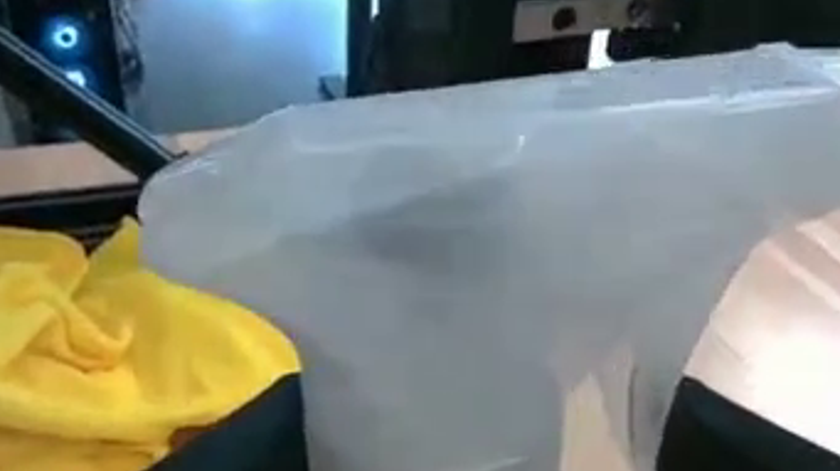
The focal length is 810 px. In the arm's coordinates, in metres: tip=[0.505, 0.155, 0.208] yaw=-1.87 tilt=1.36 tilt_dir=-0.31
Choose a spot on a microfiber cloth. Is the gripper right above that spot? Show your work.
Microfiber cloth: pixel (80, 358)
Going straight down, the gripper lands at: (505, 419)
Error right in the image ≈ -0.168 m
Error up in the image ≈ 0.211 m
Image right, in the arm's axes = (cos(yaw), sin(yaw)) = (cos(-1.87), sin(-1.87)) = (-0.295, -0.956)
Image up, in the arm's axes = (-sin(yaw), cos(yaw)) = (0.956, -0.295)
Move = error right · image right + error up · image up = -0.168 · (-0.295, -0.956) + 0.211 · (0.956, -0.295) = (0.251, 0.098) m
Target = tip + move = (0.505, 0.155) + (0.251, 0.098) = (0.756, 0.253) m
Length of the move = √(0.251² + 0.098²) = 0.269 m
Lined up (within 0.02 m)? 0.269 ≥ 0.02, so no
